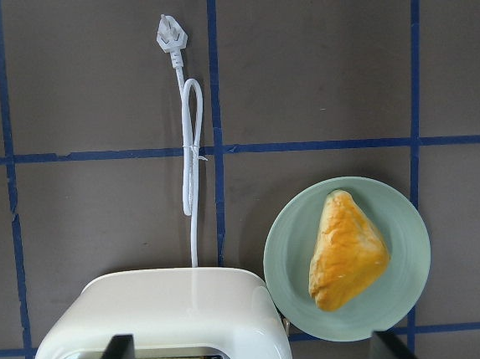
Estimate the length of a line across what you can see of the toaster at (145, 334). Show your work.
Physical size ≈ 20.7 cm
Endpoints: (47, 334), (286, 334)
Size in pixels = 286 - 47 = 239 px
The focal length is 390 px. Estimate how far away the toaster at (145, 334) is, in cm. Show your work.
Depth = focal length × physical size / size in pixels = 390 × 20.7 / 239 = 33.8 cm
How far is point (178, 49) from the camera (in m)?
0.436
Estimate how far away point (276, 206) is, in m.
0.470
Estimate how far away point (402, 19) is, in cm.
44.8
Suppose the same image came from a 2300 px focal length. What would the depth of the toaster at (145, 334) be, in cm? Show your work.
Depth = focal length × physical size / size in pixels = 2300 × 20.7 / 239 = 199.2 cm
